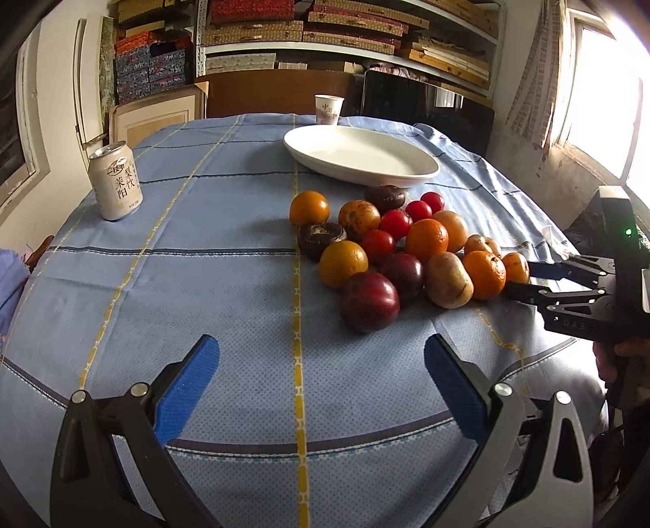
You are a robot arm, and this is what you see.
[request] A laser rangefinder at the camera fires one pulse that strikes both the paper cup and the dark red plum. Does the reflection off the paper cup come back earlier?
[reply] no
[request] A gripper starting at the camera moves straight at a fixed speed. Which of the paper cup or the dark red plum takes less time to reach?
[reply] the dark red plum
